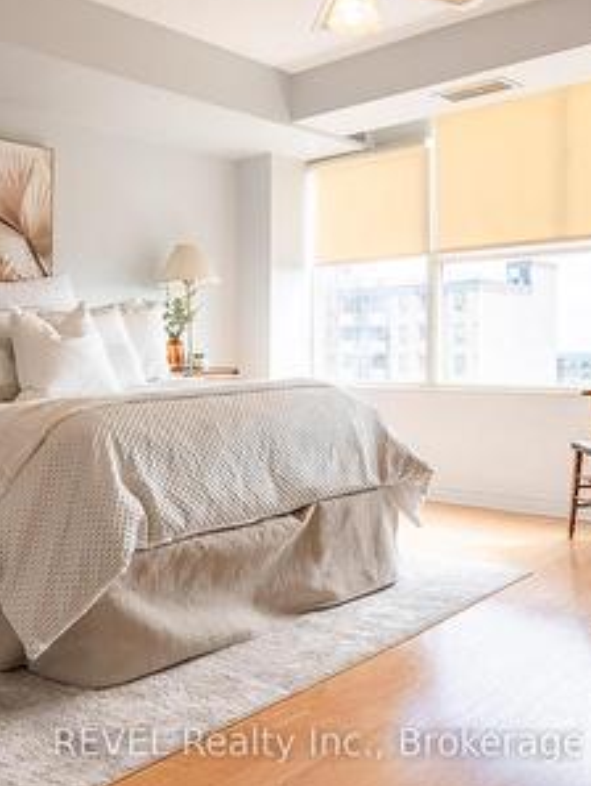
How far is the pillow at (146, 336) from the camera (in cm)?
380.7
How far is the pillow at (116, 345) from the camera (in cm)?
352.7
